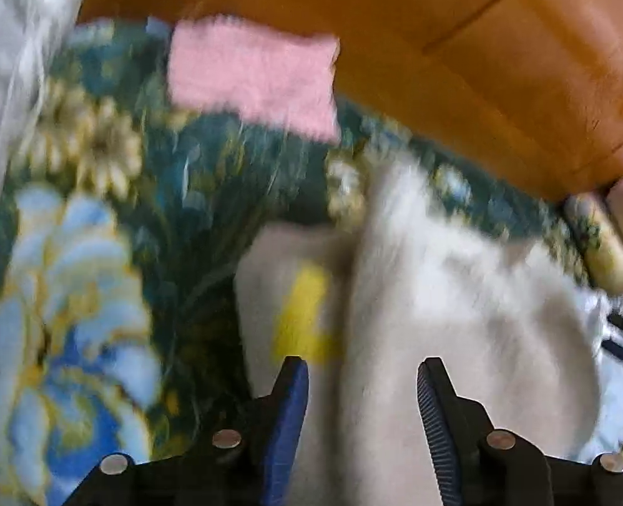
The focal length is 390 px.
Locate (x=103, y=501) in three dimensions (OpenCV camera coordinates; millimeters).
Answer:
(-43, 48, 56)

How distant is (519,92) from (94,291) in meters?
0.63

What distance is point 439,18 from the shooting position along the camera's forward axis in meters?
0.39

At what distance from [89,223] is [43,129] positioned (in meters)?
0.09

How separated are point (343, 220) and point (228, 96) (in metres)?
0.16

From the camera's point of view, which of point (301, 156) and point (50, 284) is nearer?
point (50, 284)

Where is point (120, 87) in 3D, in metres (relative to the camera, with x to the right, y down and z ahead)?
(-0.163, -0.137, 0.272)

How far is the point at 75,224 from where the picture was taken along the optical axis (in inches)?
8.31

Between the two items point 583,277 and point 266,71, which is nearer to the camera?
point 266,71

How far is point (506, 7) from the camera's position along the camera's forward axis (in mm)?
374

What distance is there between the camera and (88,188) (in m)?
0.23

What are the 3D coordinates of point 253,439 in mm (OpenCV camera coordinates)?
(-14, 42, 79)

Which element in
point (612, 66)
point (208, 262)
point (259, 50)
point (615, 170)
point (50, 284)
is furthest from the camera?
point (615, 170)

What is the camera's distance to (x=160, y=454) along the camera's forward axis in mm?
182

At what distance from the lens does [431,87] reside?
0.50m

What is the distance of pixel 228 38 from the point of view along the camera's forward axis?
343 millimetres

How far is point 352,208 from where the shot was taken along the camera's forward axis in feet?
1.26

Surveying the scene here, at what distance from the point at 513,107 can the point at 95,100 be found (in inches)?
23.73

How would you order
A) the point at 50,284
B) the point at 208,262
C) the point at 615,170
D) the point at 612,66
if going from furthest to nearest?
1. the point at 615,170
2. the point at 612,66
3. the point at 208,262
4. the point at 50,284

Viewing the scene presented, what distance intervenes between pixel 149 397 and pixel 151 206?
0.13 metres

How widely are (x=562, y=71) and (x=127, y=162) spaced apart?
2.057 feet

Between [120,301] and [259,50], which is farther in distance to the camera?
[259,50]

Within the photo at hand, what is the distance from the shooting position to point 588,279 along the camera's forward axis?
83.2 cm
